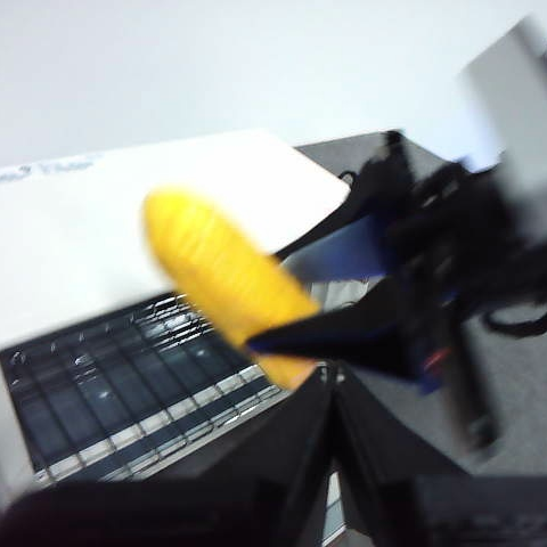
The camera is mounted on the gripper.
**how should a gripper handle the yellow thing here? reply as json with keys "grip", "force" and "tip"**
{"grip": "pinch it across its narrow width", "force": "gentle but firm", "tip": "move slowly so it doesn't slip or swing into anything"}

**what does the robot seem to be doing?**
moving a held item over a rack

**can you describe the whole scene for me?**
a dark robot gripper is holding a long yellow object that looks like an ear of corn, blurred as if it's moving. below it is a dark rack or basket with wire bars, next to a big white surface. the floor on the right looks grey and the wall behind is pale.

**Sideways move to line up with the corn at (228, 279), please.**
Left by 4.7 centimetres

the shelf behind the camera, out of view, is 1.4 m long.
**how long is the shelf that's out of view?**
1.4 m

